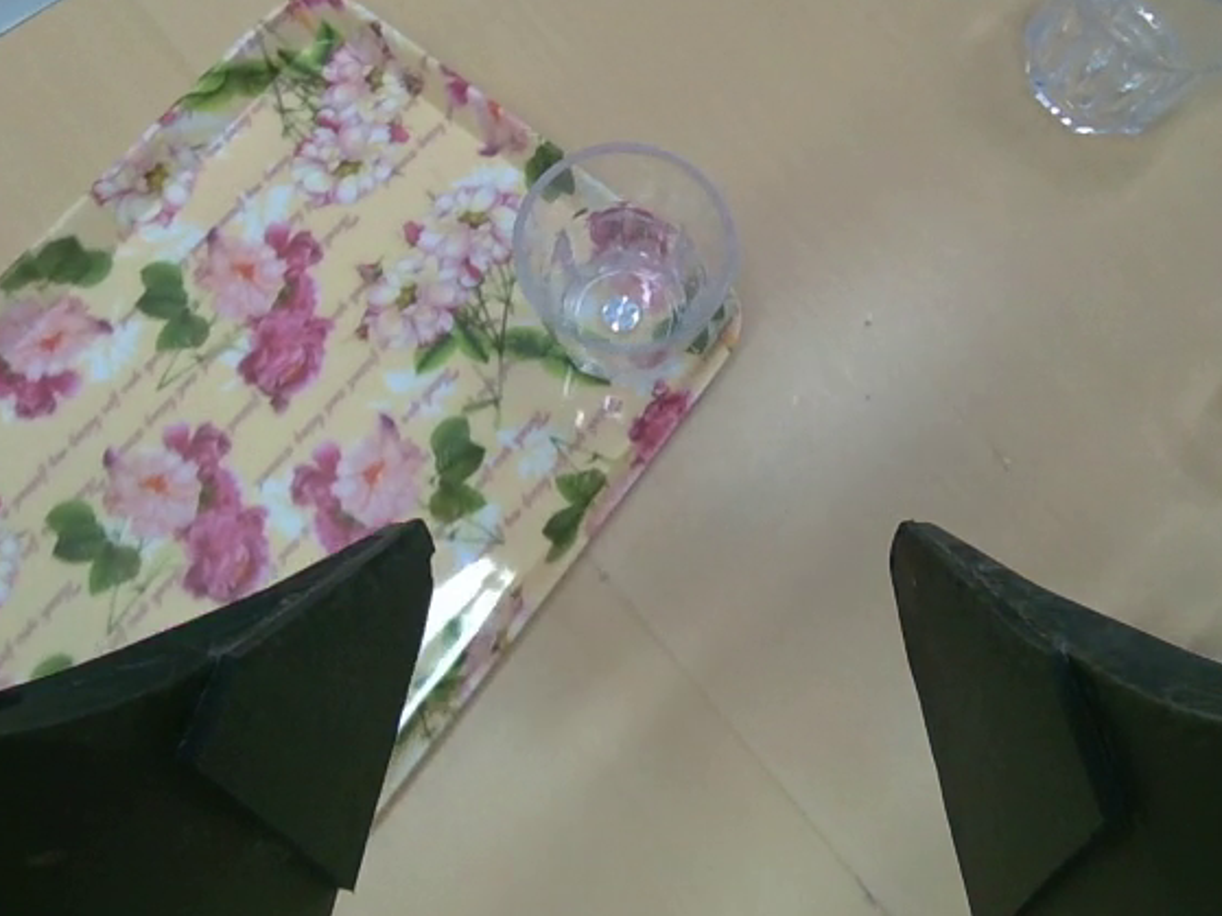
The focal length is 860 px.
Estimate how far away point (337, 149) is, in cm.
31.7
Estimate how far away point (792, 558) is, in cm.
30.5
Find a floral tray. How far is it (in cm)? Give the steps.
Position in the image: (274, 348)
Endpoints: (44, 242), (529, 613)
Size in pixels = √((529 − 44)² + (613 − 242)²) = 611 px
Real size ≈ 21.2 cm
Depth = focal length × real size / size in pixels = 860 × 21.2 / 611 = 29.8 cm
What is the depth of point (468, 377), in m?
0.30
